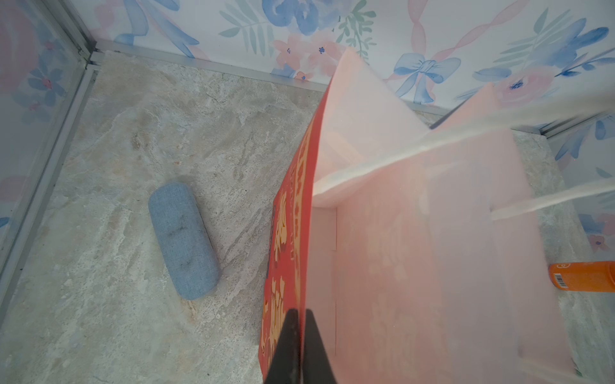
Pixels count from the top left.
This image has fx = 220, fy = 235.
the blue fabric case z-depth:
11 in.
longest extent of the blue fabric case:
6 in.
